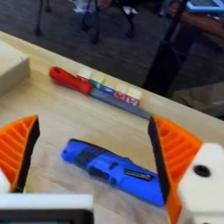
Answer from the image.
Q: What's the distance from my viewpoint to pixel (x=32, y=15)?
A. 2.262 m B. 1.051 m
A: A
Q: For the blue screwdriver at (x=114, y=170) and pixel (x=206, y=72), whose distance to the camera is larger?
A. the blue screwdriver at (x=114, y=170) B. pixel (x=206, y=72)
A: B
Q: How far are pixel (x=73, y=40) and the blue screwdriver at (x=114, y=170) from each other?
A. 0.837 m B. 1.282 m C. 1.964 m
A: C
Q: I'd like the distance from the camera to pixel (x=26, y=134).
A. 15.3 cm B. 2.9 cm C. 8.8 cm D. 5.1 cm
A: A
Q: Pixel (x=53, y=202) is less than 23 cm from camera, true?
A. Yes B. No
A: A
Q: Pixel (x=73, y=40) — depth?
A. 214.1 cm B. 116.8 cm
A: A
